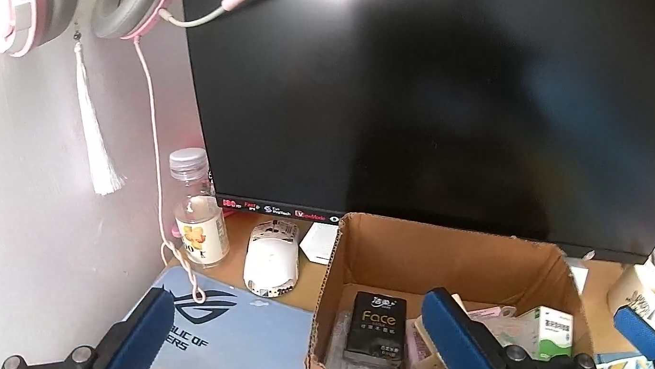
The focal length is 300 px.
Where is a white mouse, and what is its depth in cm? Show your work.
Location: (272, 251)
Endpoints: (246, 257), (297, 259)
Size in pixels = sqrt((297 - 246)**2 + (259 - 257)**2) = 51 px
True size ~ 6.0 cm
Depth = focal length * true size / size in pixels = 300 * 6.0 / 51 = 35.3 cm
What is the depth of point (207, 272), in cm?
34.7
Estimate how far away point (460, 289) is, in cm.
28.1
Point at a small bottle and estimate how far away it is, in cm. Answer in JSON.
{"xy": [200, 221], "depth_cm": 30.6}
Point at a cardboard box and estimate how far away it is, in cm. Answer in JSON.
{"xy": [380, 256], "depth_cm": 28.2}
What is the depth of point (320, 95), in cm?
20.8
